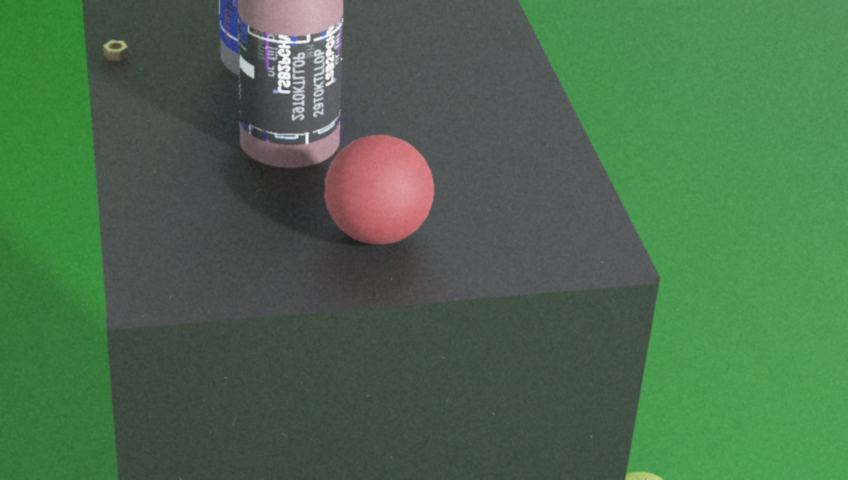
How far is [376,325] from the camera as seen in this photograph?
82.9 centimetres

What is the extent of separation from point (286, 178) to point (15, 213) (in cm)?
127.6

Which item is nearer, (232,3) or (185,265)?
(185,265)

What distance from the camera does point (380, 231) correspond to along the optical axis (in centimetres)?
83.9

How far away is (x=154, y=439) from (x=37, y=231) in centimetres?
128.6

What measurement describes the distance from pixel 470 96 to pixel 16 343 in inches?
41.65

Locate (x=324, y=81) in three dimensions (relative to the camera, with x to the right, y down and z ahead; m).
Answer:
(-0.054, -0.086, 0.896)

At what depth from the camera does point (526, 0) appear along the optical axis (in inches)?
104.16

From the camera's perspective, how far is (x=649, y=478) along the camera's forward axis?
5.499 feet

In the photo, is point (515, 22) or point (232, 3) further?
point (515, 22)

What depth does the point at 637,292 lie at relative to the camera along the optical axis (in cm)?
85.1

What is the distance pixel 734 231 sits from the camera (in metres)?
2.16

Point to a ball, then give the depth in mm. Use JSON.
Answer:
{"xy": [379, 189], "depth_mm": 828}

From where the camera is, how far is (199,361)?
2.691 ft

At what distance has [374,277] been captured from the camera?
0.84 meters

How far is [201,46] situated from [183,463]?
0.29 meters

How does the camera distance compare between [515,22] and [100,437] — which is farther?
[100,437]

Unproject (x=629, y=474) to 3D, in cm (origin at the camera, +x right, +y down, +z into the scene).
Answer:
(21.0, 24.0, 168.7)
